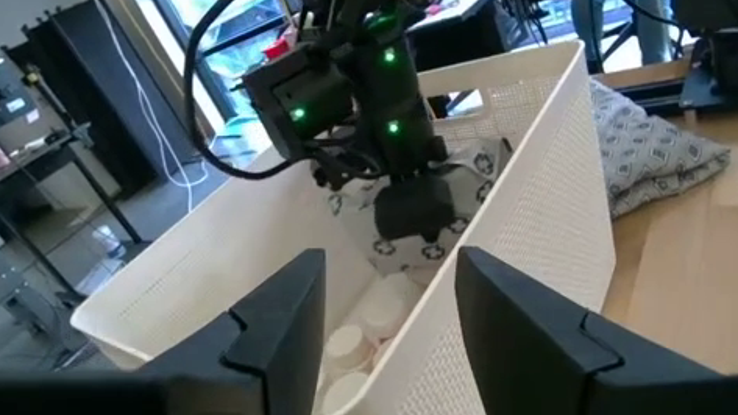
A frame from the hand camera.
* **distance the surface at <156, 128> to the surface at <231, 300>:** 155 inches
* **3D distance between the surface at <113, 58> and the surface at <610, 283>:** 163 inches
* **more remote of the surface at <370, 128> and the surface at <231, 300>:** the surface at <231, 300>
* **line length the surface at <716, 155> to the surface at <2, 124>:** 120 inches
* **the surface at <2, 124> z distance from camera:** 99 inches
* **foreground pick, the surface at <610, 283> vs the surface at <113, 58>:** the surface at <610, 283>
* **the surface at <156, 128> depth value:** 158 inches
* **camera range to the surface at <716, 155>:** 21 inches
